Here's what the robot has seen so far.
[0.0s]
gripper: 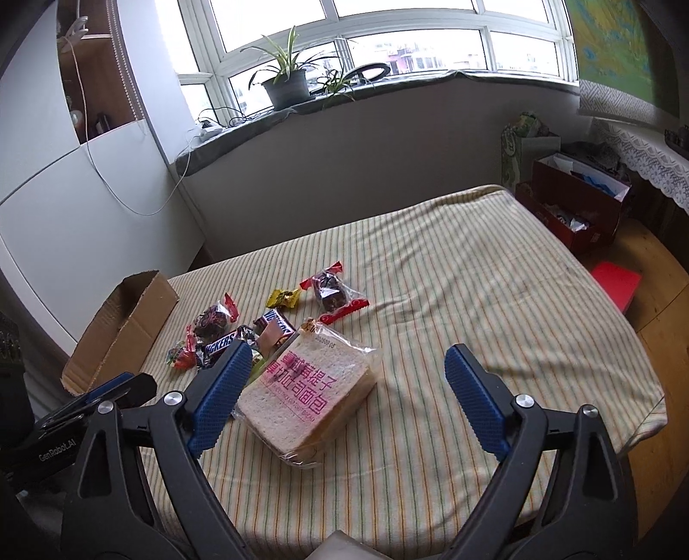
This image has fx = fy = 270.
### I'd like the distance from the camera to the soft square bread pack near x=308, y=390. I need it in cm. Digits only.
18.4

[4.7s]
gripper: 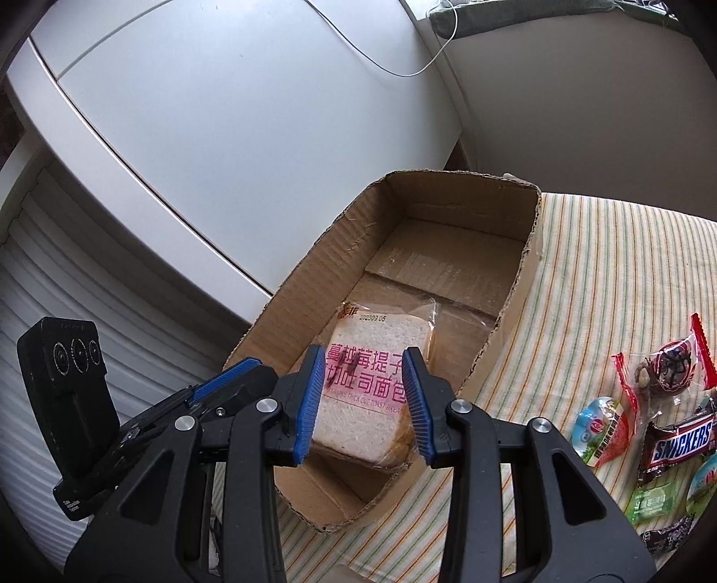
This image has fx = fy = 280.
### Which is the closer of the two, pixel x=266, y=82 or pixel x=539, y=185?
pixel x=266, y=82

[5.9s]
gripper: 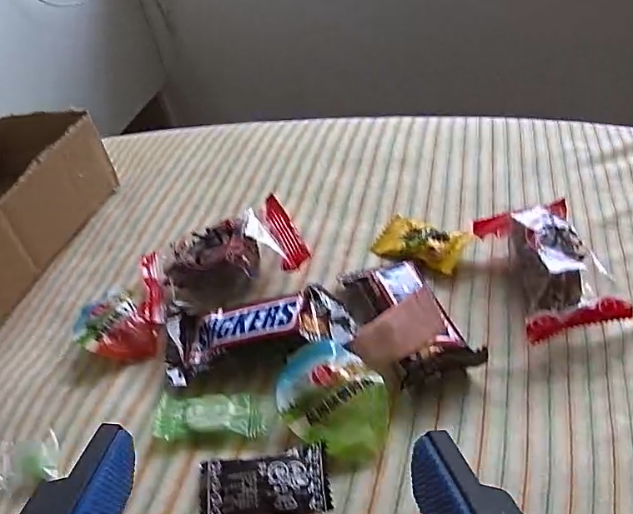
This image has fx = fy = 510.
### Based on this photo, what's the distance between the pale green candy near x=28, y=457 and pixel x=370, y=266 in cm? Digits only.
19.3

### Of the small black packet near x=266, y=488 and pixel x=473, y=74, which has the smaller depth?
small black packet near x=266, y=488

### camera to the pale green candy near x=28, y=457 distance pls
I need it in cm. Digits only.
19.7

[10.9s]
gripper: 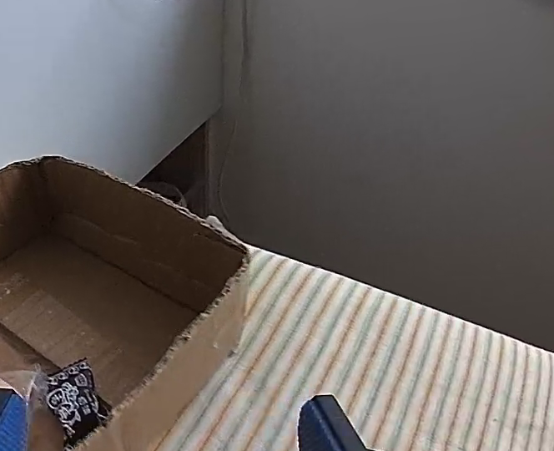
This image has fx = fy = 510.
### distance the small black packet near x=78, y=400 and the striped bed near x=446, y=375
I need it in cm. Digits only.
19.9

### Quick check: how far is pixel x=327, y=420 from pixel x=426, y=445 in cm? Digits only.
16.7

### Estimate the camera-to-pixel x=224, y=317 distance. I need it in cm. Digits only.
23.1

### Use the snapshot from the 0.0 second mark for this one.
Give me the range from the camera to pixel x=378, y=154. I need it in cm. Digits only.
73.4

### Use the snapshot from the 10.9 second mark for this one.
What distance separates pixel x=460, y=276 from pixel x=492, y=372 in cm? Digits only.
52.0

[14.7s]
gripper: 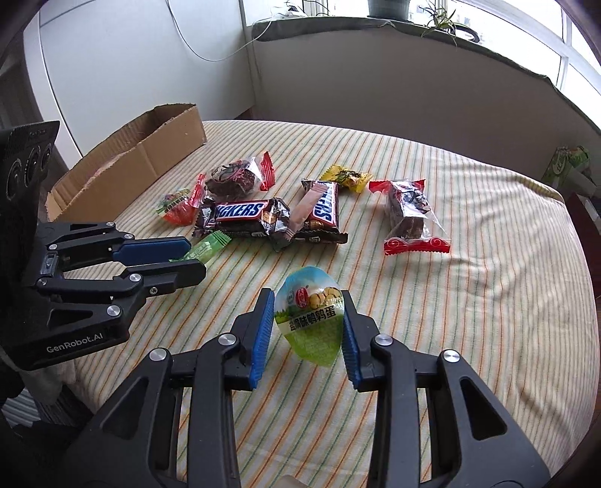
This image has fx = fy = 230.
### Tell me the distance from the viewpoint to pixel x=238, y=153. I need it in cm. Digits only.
27.3

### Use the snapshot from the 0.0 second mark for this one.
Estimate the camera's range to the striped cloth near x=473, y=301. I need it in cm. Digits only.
24.7

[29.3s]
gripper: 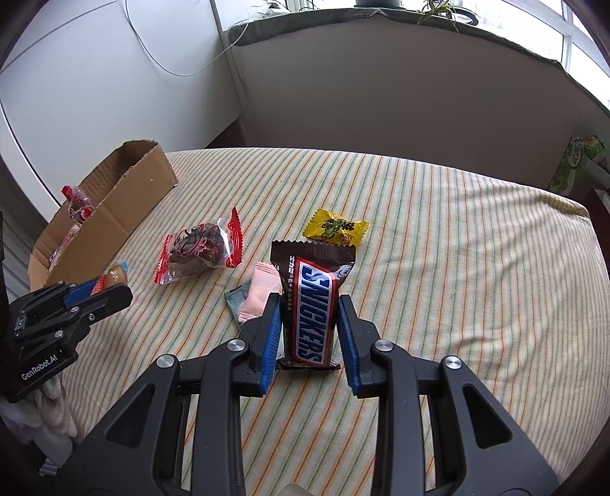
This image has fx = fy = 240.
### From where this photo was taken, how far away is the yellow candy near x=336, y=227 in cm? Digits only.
18.0

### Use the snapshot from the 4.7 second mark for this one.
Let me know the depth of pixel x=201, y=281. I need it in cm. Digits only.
22.9

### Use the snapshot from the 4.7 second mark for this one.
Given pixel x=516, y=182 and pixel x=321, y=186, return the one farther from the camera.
pixel x=321, y=186

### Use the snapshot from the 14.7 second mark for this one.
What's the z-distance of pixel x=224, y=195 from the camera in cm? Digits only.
20.9

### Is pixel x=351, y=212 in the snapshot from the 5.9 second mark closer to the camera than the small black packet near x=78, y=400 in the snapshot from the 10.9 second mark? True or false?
False

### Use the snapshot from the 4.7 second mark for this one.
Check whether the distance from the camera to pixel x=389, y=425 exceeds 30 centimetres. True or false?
False

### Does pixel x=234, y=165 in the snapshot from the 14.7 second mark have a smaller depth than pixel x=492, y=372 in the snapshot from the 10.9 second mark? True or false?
True

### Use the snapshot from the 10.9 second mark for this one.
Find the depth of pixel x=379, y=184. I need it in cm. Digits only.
75.0

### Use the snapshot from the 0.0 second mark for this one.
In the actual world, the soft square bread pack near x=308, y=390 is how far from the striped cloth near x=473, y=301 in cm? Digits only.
18.0

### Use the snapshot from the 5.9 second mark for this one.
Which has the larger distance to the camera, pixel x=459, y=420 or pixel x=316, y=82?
pixel x=316, y=82

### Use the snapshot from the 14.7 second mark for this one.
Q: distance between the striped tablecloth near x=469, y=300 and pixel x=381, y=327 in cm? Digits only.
7.6

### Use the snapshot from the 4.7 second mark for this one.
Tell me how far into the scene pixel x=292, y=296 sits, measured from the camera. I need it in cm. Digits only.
24.3

